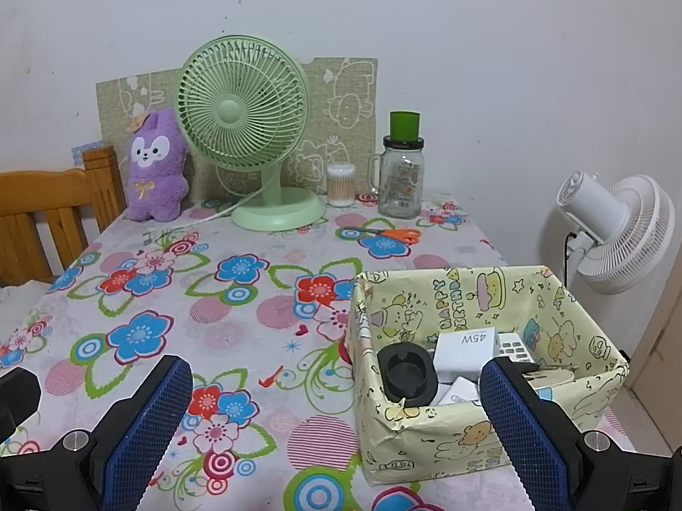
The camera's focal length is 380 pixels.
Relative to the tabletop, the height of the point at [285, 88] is 0.237 meters.
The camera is 0.275 meters above the tabletop.
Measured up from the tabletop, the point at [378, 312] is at 0.061 meters.
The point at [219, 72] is 0.268 meters above the tabletop.
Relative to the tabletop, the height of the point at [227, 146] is 0.155 meters.
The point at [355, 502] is 0.000 meters above the tabletop.
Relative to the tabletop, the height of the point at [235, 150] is 0.147 meters.
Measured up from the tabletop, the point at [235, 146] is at 0.155 meters.
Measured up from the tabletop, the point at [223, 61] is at 0.284 meters.
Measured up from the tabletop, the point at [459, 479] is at 0.000 meters.
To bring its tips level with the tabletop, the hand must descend 0.180 meters.
